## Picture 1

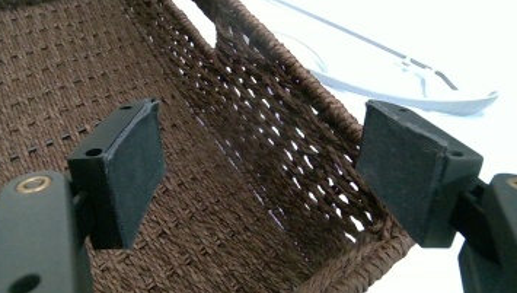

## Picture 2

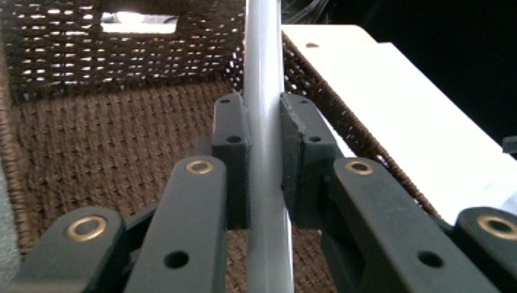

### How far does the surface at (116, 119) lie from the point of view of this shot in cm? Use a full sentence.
Relative to the camera, the surface at (116, 119) sits at a depth of 32 cm.

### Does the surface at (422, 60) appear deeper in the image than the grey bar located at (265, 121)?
yes

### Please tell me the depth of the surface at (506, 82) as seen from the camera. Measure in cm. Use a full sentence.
From where the picture was taken, the surface at (506, 82) is about 122 cm away.

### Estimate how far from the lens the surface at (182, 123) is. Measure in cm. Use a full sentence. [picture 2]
As far as I can tell, the surface at (182, 123) is 36 cm from the camera.

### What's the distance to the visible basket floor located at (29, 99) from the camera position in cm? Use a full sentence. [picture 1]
From the lens, the visible basket floor located at (29, 99) is about 24 cm away.

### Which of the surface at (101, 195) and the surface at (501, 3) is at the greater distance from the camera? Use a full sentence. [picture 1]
Ranking the surface at (101, 195) and the surface at (501, 3) by depth, the farther comes out as the surface at (501, 3).

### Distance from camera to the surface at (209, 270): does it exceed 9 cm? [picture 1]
yes

